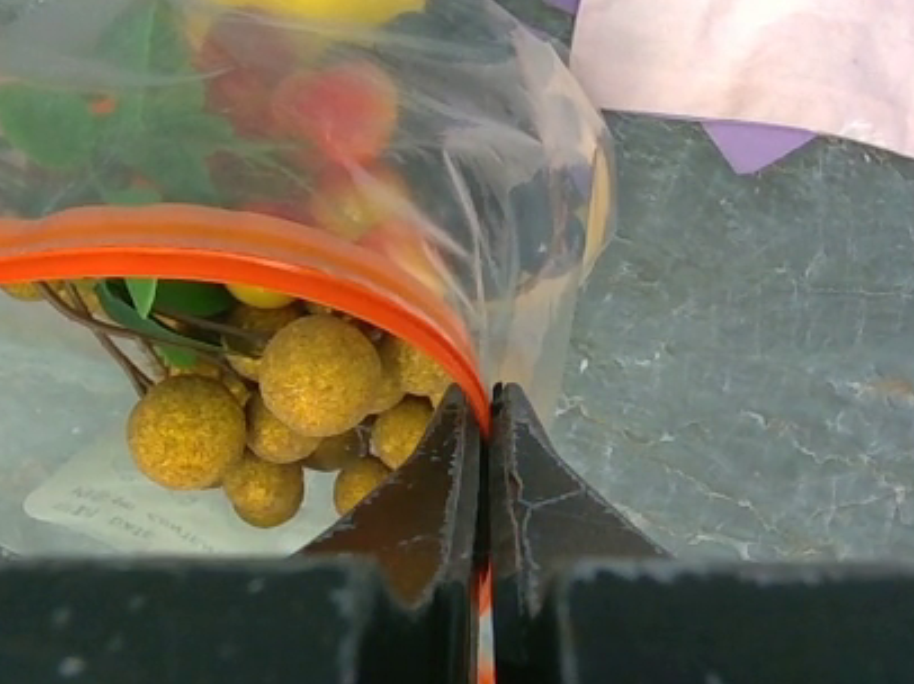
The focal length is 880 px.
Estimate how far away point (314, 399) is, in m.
0.190
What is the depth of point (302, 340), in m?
0.191
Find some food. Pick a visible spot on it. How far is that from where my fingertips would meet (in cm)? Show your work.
Where the fingertips would meet: pixel (486, 394), depth ~ 14.9 cm
Food: pixel (185, 426), depth ~ 20.3 cm
Forward = object depth - fingertip depth = 20.3 - 14.9 = 5.4 cm
Right of the fingertips ~ -7.0 cm
Down from the fingertips ~ 1.4 cm
Distance = sqrt(forward**2 + right**2 + down**2) = sqrt(5.4**2 + (-7.0)**2 + 1.4**2) = 9.0 cm
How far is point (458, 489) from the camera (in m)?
0.098
